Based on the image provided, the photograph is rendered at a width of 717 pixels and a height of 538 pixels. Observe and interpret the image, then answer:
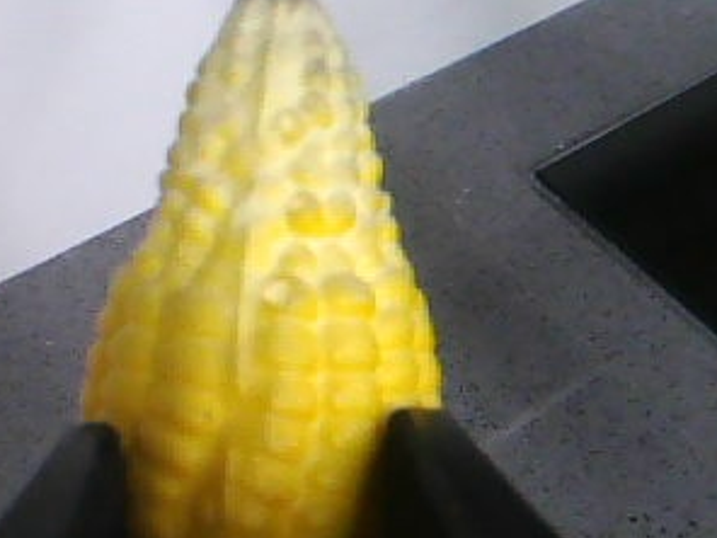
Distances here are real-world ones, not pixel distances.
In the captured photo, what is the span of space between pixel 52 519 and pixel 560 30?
0.747 meters

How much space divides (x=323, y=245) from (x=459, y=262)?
0.564m

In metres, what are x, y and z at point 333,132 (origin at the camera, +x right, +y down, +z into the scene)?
(-0.002, -0.013, 0.116)

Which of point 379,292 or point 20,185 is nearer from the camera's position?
point 379,292

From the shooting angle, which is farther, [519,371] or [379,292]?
[519,371]

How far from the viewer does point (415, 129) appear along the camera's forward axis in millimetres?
735

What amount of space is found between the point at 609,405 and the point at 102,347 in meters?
0.528

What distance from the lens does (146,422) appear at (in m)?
0.107

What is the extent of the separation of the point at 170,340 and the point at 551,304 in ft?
1.846

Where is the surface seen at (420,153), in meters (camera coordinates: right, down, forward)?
(0.037, -0.069, 0.721)

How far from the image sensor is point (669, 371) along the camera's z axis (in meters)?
0.634

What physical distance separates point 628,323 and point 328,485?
568 mm

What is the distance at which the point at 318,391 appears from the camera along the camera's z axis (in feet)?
0.348

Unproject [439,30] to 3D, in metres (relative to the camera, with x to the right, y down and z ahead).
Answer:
(0.051, -0.149, 0.741)

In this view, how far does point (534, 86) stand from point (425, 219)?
0.136 m

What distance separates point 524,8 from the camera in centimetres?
78.3

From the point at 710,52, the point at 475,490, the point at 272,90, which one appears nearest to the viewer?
the point at 475,490

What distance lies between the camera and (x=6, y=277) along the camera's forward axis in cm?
64.0

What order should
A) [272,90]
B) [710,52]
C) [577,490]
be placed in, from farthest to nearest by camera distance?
[710,52]
[577,490]
[272,90]

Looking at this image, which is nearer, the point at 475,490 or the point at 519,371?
the point at 475,490

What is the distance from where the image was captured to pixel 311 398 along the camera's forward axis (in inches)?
4.16

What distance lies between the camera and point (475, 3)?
2.453 feet

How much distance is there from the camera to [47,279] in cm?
64.4
